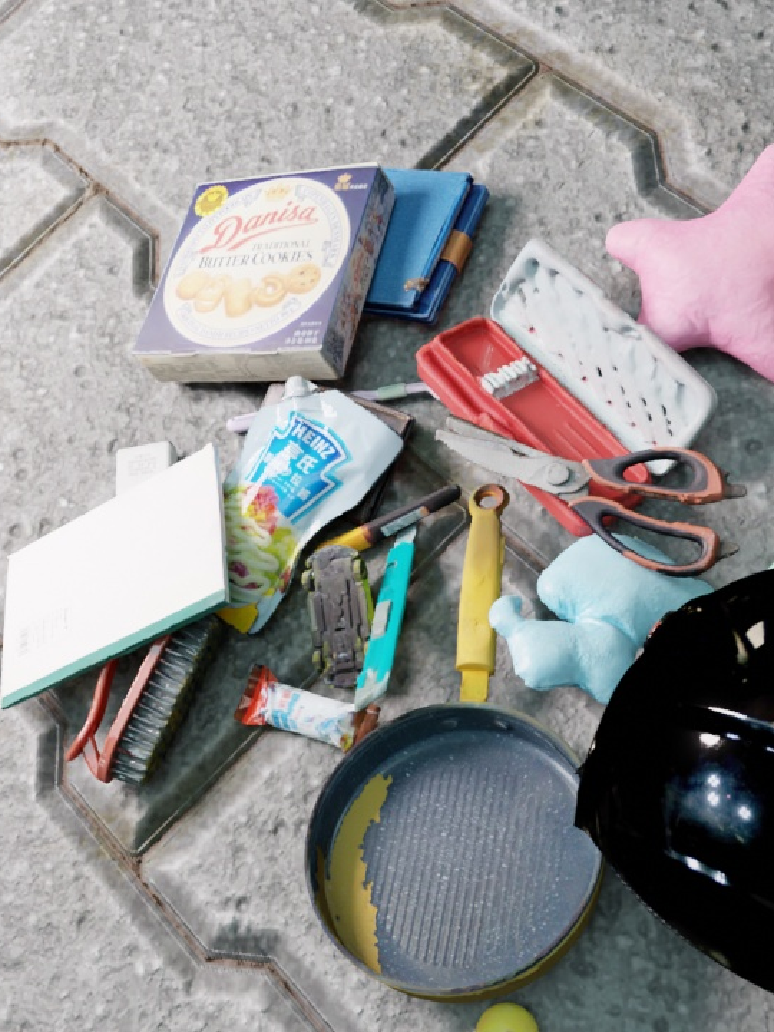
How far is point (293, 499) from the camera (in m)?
0.98
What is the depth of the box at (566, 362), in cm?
96.9
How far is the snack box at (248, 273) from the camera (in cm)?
106.5
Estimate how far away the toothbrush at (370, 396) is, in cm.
104.3
